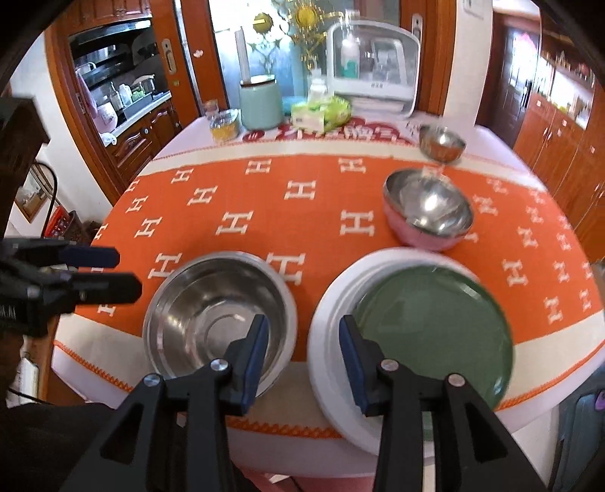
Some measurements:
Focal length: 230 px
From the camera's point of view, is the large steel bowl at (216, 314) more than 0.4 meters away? No
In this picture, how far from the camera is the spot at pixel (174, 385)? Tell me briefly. Roughly 0.067 meters.
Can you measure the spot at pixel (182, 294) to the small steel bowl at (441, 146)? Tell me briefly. My estimate is 0.501 meters.
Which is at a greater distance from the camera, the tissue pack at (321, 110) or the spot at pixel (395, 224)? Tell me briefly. Probably the tissue pack at (321, 110).
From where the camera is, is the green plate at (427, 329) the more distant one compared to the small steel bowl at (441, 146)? No
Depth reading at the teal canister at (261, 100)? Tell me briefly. Approximately 0.449 meters.
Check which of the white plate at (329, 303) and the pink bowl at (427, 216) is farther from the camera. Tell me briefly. I'd go with the pink bowl.
